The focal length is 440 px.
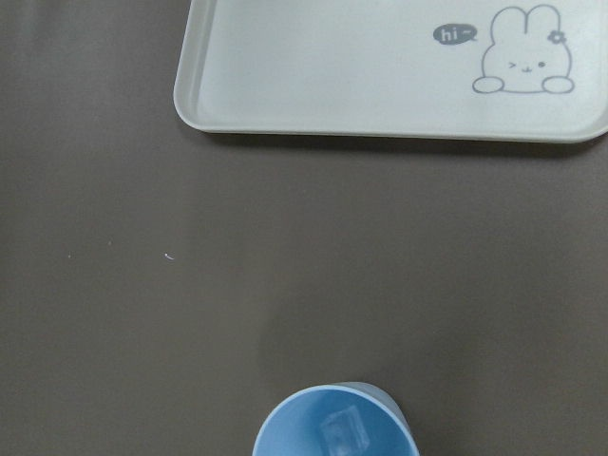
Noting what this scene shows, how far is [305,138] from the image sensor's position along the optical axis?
12.49 inches

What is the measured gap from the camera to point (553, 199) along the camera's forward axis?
267mm

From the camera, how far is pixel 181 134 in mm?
345

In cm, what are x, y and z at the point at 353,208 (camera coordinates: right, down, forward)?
(3.3, -1.2, 29.8)

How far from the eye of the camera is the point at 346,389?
0.654 feet

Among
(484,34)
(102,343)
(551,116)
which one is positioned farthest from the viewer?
(102,343)

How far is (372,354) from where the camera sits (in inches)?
10.89

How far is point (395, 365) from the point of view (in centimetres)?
27.2

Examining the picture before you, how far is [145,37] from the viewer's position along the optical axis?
37.4 cm

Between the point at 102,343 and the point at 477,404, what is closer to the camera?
the point at 477,404

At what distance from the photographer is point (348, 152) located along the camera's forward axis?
0.31 m

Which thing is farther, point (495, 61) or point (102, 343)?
point (102, 343)

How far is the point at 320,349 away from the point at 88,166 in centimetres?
24.2

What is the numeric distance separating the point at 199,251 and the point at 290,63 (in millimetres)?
156

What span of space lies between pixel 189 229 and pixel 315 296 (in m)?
0.11

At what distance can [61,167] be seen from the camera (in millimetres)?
371

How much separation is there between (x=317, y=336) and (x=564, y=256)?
0.16 m

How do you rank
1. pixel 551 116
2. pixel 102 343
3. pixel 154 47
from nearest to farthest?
pixel 551 116
pixel 102 343
pixel 154 47

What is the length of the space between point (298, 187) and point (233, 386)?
0.14 metres

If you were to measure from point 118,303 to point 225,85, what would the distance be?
0.611 feet

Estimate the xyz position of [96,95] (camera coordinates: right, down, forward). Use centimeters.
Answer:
(-17.9, -11.2, 37.6)

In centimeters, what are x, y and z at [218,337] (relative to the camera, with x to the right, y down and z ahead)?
(-6.0, 7.7, 30.5)
